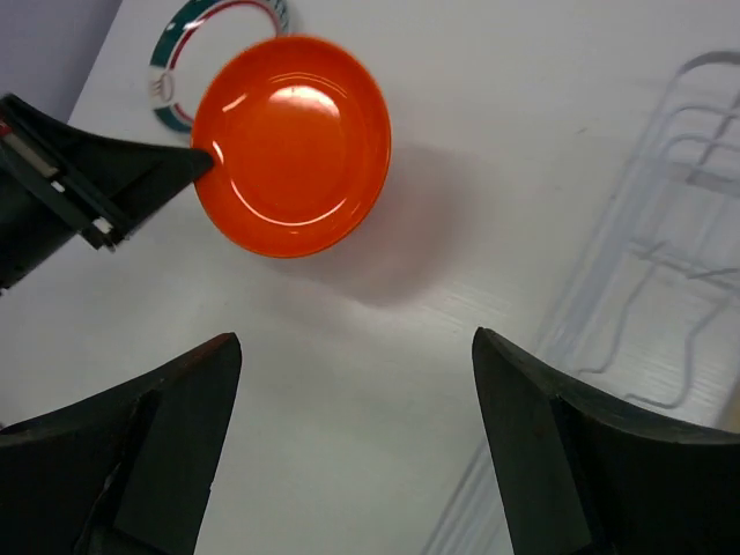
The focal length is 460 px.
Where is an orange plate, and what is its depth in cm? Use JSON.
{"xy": [294, 121], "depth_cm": 32.3}
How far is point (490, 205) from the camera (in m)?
0.375
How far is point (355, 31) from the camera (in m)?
0.464
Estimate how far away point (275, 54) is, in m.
0.313
